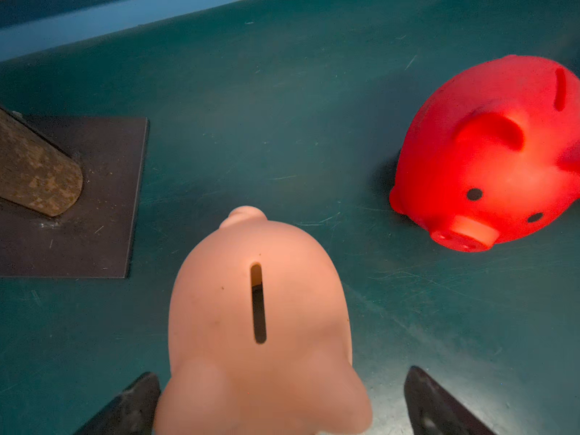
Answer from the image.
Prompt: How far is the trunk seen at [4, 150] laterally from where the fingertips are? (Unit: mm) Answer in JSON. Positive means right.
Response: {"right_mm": -168}

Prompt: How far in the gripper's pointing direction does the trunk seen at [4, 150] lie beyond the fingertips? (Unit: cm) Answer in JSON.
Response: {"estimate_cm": 9.0}

